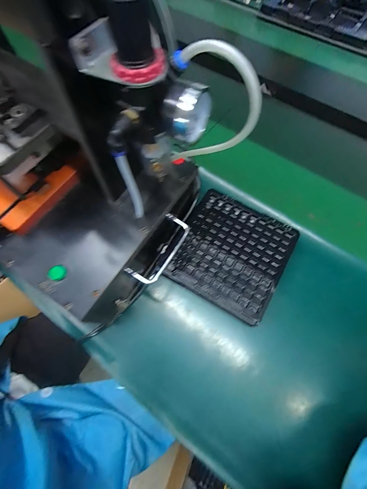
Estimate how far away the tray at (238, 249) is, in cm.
34.0
